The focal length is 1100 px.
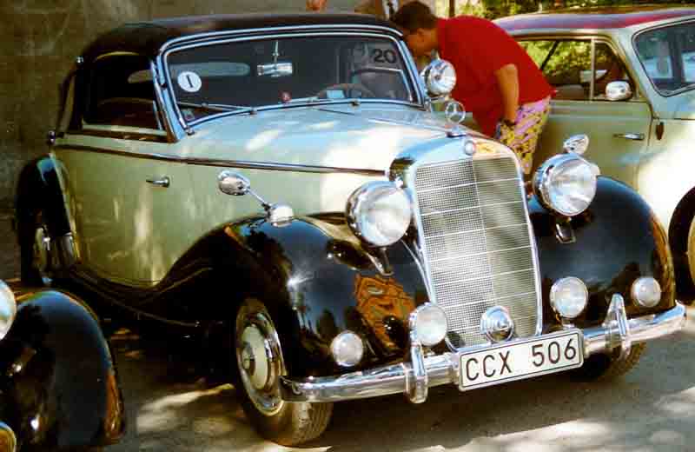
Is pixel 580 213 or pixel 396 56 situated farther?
pixel 396 56

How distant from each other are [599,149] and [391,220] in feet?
9.01

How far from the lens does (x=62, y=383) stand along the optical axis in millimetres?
3439

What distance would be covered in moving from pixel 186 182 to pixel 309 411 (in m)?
1.51

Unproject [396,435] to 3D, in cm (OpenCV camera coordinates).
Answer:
(20, 86, 451)

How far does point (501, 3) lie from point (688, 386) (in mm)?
9122

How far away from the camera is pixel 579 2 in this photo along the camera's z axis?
12.2m

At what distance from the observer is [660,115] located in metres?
6.26

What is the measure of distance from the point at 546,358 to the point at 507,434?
1.36 feet

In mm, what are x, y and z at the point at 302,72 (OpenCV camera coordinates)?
(-225, -771, 5523)

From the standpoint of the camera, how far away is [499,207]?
176 inches

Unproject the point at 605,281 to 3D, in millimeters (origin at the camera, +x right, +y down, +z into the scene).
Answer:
(1062, 227, 4512)

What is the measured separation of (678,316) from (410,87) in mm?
2023

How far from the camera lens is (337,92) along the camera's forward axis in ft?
18.2

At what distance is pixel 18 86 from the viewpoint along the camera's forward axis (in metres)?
9.80

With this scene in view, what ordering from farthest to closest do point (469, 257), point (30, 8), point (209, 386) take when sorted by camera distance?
point (30, 8)
point (209, 386)
point (469, 257)

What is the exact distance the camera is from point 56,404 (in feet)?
11.1

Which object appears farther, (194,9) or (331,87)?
(194,9)

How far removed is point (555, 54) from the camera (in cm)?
715

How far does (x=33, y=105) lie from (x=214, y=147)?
5.29 meters

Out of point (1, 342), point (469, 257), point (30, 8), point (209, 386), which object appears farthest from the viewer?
point (30, 8)

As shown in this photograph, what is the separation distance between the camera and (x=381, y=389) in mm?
3961

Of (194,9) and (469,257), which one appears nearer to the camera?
(469,257)
